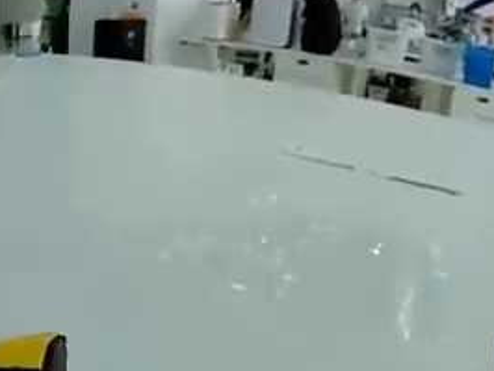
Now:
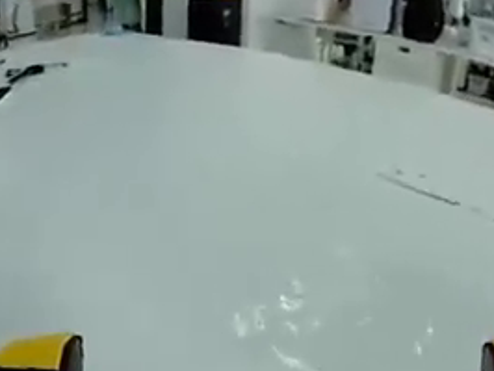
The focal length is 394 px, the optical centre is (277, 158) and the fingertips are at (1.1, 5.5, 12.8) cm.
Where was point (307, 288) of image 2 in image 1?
[236, 250]
